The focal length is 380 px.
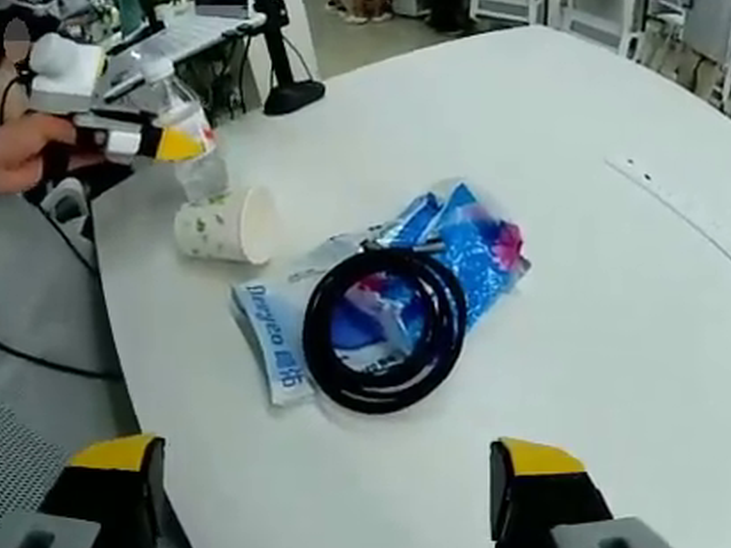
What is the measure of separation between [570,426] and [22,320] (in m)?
0.442

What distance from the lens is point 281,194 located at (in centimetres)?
39.6

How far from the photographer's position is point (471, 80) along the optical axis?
21.83 inches

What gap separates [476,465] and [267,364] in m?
0.156

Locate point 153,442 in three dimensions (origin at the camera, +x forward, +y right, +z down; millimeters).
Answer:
(89, -61, 51)

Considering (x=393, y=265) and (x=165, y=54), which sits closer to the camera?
(x=393, y=265)

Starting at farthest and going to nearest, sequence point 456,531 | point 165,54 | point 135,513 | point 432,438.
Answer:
point 165,54 → point 432,438 → point 456,531 → point 135,513

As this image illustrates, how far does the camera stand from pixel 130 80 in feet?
1.287

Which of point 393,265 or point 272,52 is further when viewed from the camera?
point 272,52

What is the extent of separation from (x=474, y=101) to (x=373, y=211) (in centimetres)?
28.6

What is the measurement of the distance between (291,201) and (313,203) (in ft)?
0.080

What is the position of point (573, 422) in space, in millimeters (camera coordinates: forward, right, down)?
(219, 149, 103)

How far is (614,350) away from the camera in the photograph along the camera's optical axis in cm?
24.7

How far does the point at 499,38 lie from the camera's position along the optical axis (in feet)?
2.360

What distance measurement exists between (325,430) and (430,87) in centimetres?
52.2

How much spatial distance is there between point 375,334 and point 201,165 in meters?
0.241

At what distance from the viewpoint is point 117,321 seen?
304 millimetres

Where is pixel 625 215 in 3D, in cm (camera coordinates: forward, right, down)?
(33.6, 28.8, -6.0)

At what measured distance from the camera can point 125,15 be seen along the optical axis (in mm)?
898

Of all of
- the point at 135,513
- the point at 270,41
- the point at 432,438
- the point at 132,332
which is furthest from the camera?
the point at 270,41

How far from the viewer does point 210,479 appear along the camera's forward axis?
21.3 centimetres

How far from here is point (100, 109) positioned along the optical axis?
11.02 inches

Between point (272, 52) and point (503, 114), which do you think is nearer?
point (503, 114)
